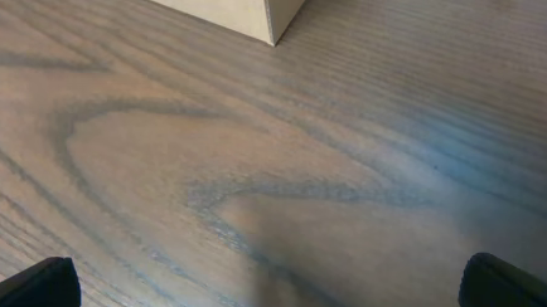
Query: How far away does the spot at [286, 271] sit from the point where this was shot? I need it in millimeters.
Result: 181
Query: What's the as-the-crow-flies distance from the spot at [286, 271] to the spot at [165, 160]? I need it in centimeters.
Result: 8.3
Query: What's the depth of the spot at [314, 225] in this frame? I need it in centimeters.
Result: 18.8
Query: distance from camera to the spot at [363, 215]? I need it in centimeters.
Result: 18.8
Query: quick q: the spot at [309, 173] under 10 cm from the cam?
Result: No.
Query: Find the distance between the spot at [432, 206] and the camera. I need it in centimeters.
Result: 18.7
